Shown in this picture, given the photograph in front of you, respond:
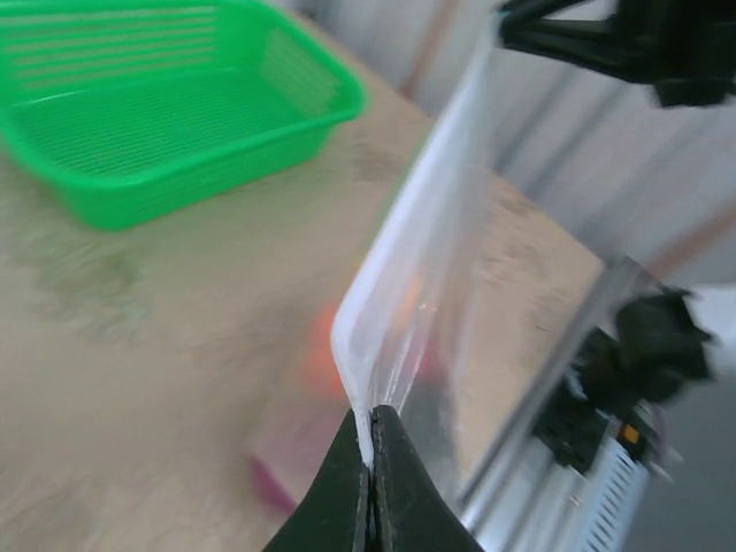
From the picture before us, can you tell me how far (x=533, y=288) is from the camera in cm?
58.6

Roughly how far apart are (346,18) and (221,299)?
2.215 ft

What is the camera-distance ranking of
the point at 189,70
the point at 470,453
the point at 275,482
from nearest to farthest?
the point at 275,482, the point at 470,453, the point at 189,70

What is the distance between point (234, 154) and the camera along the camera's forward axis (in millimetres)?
405

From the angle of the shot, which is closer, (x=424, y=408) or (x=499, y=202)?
(x=424, y=408)

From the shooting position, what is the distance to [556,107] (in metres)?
0.688

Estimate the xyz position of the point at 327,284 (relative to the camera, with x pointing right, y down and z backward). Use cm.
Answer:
(-3.8, 1.2, -47.1)

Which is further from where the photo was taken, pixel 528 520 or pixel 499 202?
pixel 499 202

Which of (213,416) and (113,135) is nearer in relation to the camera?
(213,416)

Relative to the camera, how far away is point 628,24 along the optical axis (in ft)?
0.721

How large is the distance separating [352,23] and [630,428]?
80.3 cm

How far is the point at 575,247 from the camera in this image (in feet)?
2.228

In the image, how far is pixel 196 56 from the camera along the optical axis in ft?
1.919

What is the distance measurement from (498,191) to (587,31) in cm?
47.9

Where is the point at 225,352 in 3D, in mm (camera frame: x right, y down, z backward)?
(-119, 69, -388)

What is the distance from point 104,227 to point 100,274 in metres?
0.046

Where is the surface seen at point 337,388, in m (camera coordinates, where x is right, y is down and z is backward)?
(-0.023, 0.105, -0.408)

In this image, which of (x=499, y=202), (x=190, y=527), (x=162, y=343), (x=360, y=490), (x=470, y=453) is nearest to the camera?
(x=360, y=490)

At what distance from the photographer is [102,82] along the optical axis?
0.515 meters

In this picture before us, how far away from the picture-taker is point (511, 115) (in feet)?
2.420

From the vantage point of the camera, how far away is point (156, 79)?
562 mm

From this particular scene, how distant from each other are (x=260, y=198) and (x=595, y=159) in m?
0.514

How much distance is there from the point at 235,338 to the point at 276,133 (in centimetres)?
20.0
